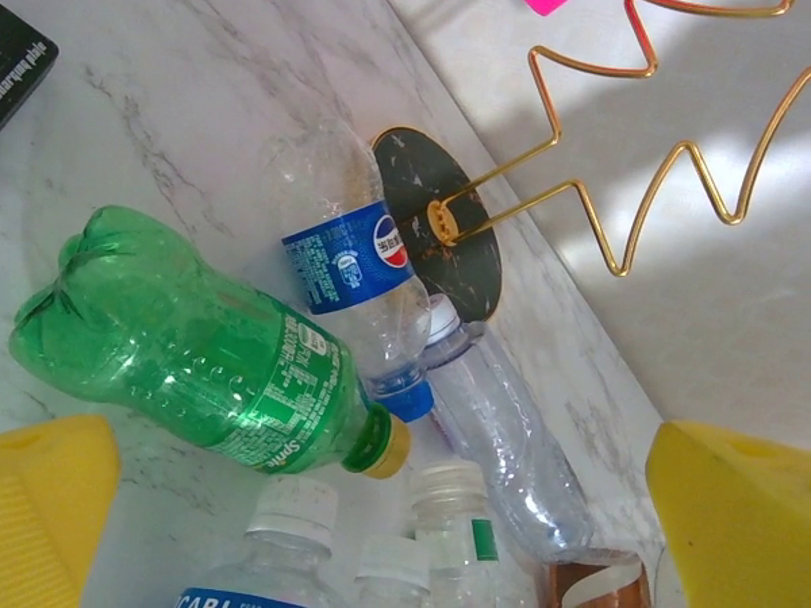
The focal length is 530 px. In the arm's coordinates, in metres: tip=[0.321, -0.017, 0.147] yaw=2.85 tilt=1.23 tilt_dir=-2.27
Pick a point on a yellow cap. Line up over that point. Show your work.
Yellow cap: pixel (398, 449)
Spot straight below the gripper: (80, 505)
Gap right in the image ≈ 0.110 m
Gap up in the image ≈ 0.032 m
Image right, in the arm's axes = (cos(yaw), sin(yaw)) = (cos(2.85), sin(2.85)) = (-0.958, 0.287)
Image up, in the arm's axes = (-sin(yaw), cos(yaw)) = (-0.287, -0.958)
Move = gap right × image right + gap up × image up = 0.110 × (-0.958, 0.287) + 0.032 × (-0.287, -0.958) = (-0.115, 0.001) m
Goal = tip + move = (0.321, -0.017) + (-0.115, 0.001) = (0.206, -0.016) m
Length of the move = √((-0.115)² + 0.001²) = 0.115 m
Lined up before moving (within 0.02 m)? 0.115 ≥ 0.02, so no
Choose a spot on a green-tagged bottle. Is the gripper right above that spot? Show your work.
Green-tagged bottle: pixel (139, 327)
Spot straight below the gripper: (80, 505)
Gap right in the image ≈ -0.016 m (as if seen from straight overhead; perspective puts the point's pixel right of the landing spot)
Gap up in the image ≈ 0.044 m
Image right, in the arm's axes = (cos(yaw), sin(yaw)) = (cos(2.85), sin(2.85)) = (-0.958, 0.287)
Image up, in the arm's axes = (-sin(yaw), cos(yaw)) = (-0.287, -0.958)
Move = gap right × image right + gap up × image up = -0.016 × (-0.958, 0.287) + 0.044 × (-0.287, -0.958) = (0.003, -0.047) m
Goal = tip + move = (0.321, -0.017) + (0.003, -0.047) = (0.324, -0.064) m
Length of the move = √(0.003² + (-0.047)²) = 0.047 m
Lined up (within 0.02 m)? 0.047 ≥ 0.02, so no
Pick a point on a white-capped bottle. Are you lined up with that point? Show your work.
White-capped bottle: pixel (395, 564)
Spot straight below the gripper: (80, 505)
Gap right in the image ≈ 0.117 m
Gap up in the image ≈ -0.013 m
Image right, in the arm's axes = (cos(yaw), sin(yaw)) = (cos(2.85), sin(2.85)) = (-0.958, 0.287)
Image up, in the arm's axes = (-sin(yaw), cos(yaw)) = (-0.287, -0.958)
Move = gap right × image right + gap up × image up = 0.117 × (-0.958, 0.287) + (-0.013) × (-0.287, -0.958) = (-0.108, 0.046) m
Goal = tip + move = (0.321, -0.017) + (-0.108, 0.046) = (0.213, 0.029) m
Length of the move = √((-0.108)² + 0.046²) = 0.117 m
Lined up (within 0.02 m)? 0.117 ≥ 0.02, so no
